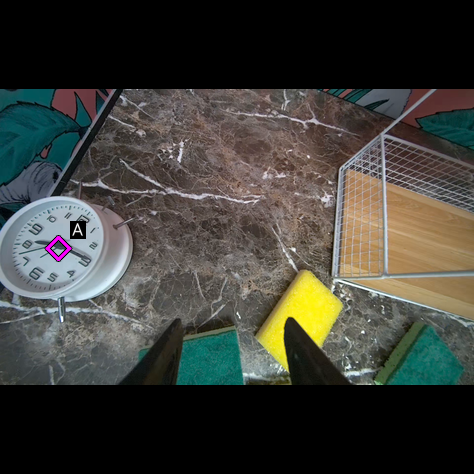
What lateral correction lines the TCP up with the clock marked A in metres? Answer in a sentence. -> The off-center distance of the clock marked A from the gripper centerline is 0.186 m to the left.
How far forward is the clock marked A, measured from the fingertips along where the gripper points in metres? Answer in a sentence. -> Projected onto the approach axis, the distance from the fingertips to the clock marked A comes to 0.095 m.
